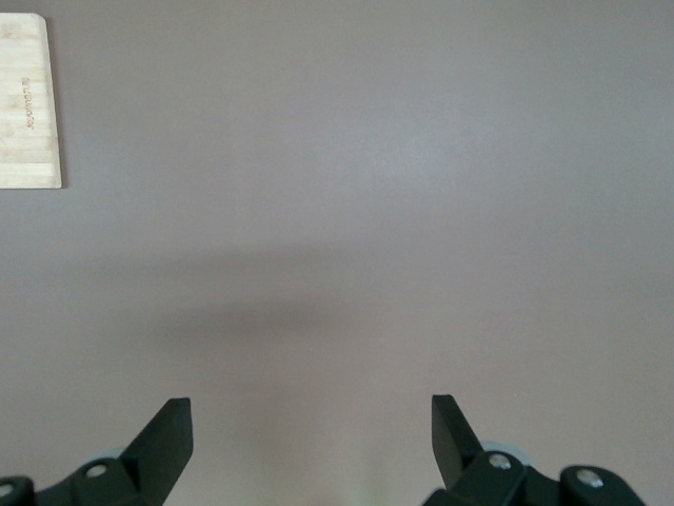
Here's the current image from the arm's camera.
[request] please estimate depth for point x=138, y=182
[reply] roughly 60.7 centimeters
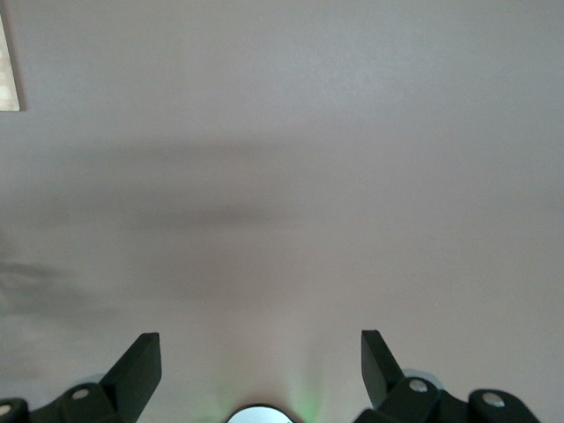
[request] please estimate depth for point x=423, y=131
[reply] roughly 53.4 centimeters
